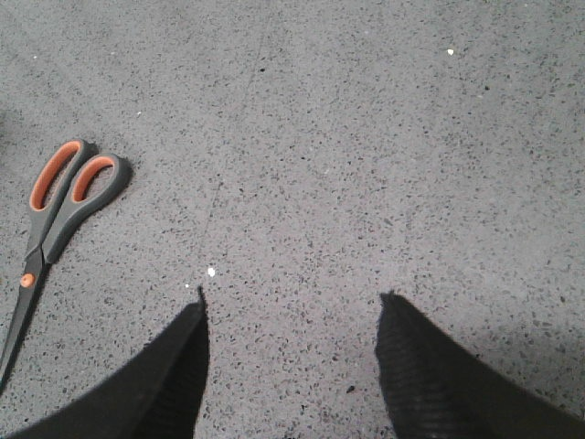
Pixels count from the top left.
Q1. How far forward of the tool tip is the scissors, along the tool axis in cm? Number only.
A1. 21.7

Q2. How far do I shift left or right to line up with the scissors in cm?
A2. left: 17.6

